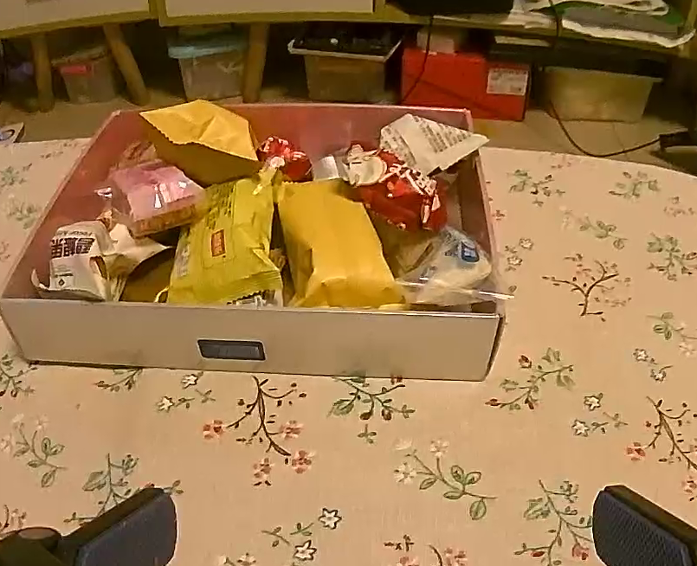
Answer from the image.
Input: Depth of point (621, 93) from the viewer?
Output: 44.1 inches.
Input: Depth of point (254, 35) from the viewer?
Output: 44.1 inches.
Input: Depth of point (450, 14) from the viewer?
Output: 40.3 inches.
Input: Depth of point (492, 134) from the viewer?
Output: 44.2 inches.
